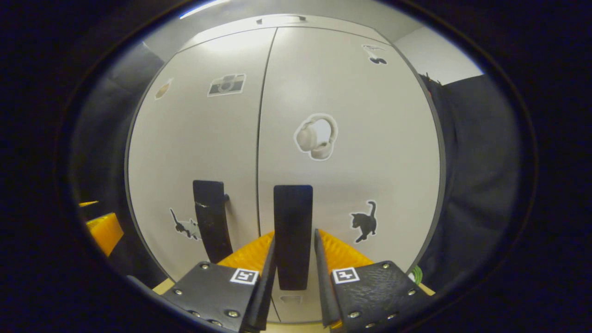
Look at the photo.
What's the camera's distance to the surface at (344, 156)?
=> ~12.7cm
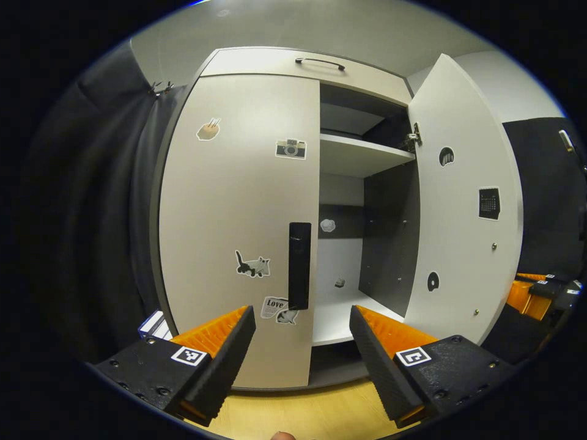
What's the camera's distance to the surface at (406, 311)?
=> ~37.8cm
